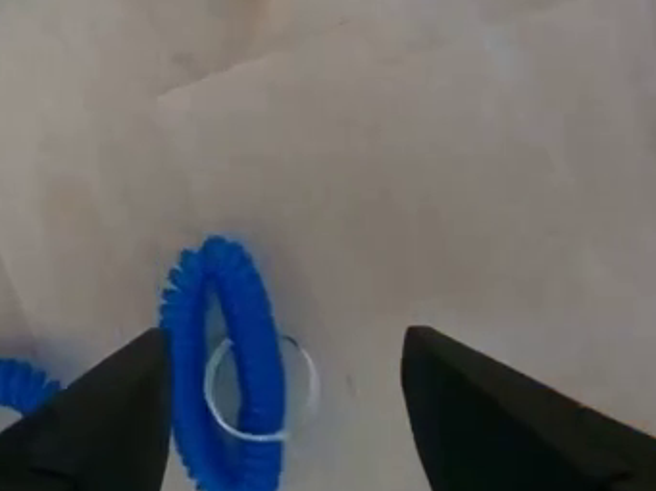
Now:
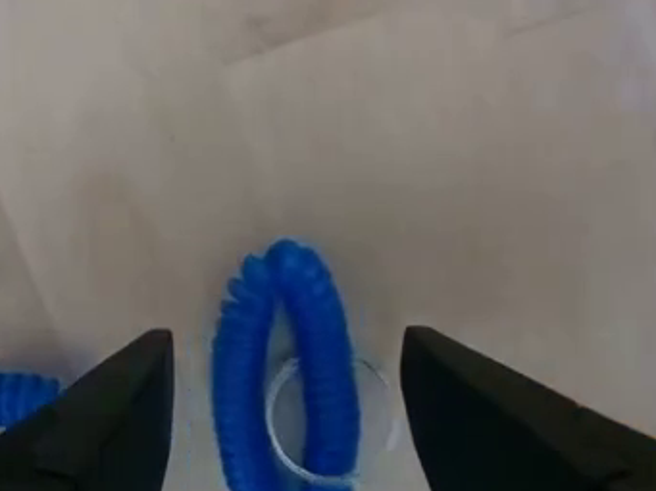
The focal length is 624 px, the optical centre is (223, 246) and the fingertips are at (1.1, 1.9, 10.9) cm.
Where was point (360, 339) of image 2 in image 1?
[281, 318]
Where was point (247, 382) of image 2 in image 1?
[189, 358]
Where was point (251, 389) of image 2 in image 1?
[193, 365]
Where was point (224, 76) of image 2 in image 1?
[157, 103]
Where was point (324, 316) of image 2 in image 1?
[250, 299]
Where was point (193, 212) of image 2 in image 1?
[137, 214]
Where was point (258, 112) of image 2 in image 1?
[187, 132]
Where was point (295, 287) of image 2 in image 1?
[224, 275]
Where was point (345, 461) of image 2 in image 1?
[273, 422]
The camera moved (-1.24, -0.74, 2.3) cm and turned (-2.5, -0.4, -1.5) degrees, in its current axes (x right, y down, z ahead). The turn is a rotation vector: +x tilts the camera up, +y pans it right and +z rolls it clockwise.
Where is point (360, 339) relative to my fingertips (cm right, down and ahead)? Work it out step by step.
Match in image 1: (281, 318)
Lens distortion: small
Without the rotation = (281, 318) rotated by (2.5, 0.4, 1.5) degrees = (284, 292)
Shift in x = 284 - 360 = -76 px
Pixels from centre = 284 - 223 = 61 px
Depth = (focal length × move right - pixels from centre × move ahead) / shift = (624 × (-1.24) - 61 × 2.3) / (-76) = (-773.76 - 140.3) / (-76) = -914.06 / (-76) = 12.0 cm
Right of the camera = (x - centre x) × depth / focal length = (360 - 223) × 12.0 / 624 = 2.6 cm
Down from the camera = (y - centre y) × depth / focal length = (339 - 246) × 12.0 / 624 = 1.8 cm
From the fingertips = (right, down, depth) - fingertips = (2.6, 1.8, 12.0) - (1.1, 1.9, 10.9) = (1.5, -0.1, 1.1) cm
Between the fingers? maybe
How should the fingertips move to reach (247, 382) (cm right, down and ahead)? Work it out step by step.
Match in image 1: (189, 358)
Lens distortion: small
Without the rotation = (189, 358) rotated by (2.5, 0.4, 1.5) degrees = (191, 329)
Shift in x = 191 - 247 = -56 px
Pixels from centre = 191 - 223 = -32 px
Depth = (focal length × move right - pixels from centre × move ahead) / shift = (624 × (-1.24) - (-32) × 2.3) / (-56) = (-773.76 - (-73.6)) / (-56) = -700.16 / (-56) = 12.5 cm
Right of the camera = (x - centre x) × depth / focal length = (247 - 223) × 12.5 / 624 = 0.5 cm
Down from the camera = (y - centre y) × depth / focal length = (382 - 246) × 12.5 / 624 = 2.7 cm
From the fingertips = (right, down, depth) - fingertips = (0.5, 2.7, 12.5) - (1.1, 1.9, 10.9) = (-0.6, 0.8, 1.6) cm
Between the fingers? maybe
